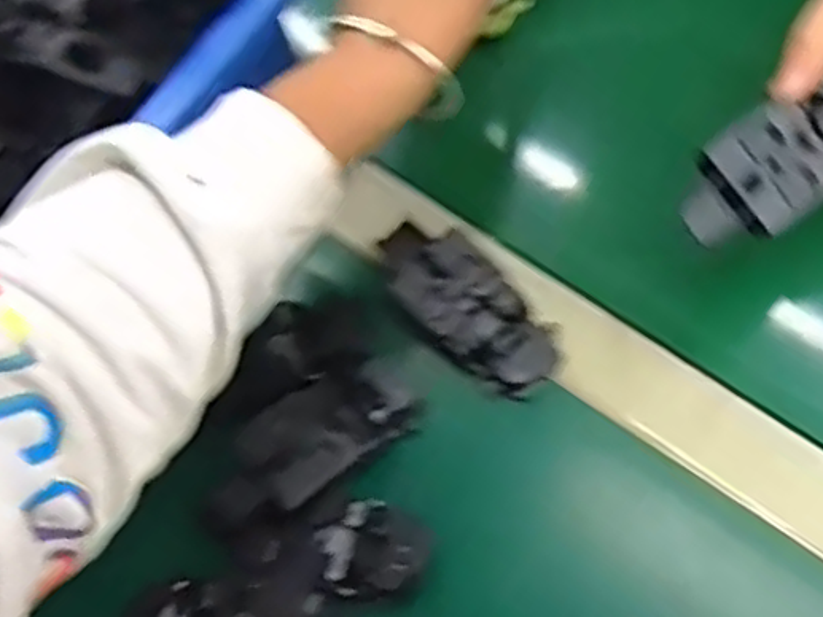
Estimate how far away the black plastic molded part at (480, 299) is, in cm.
42.5
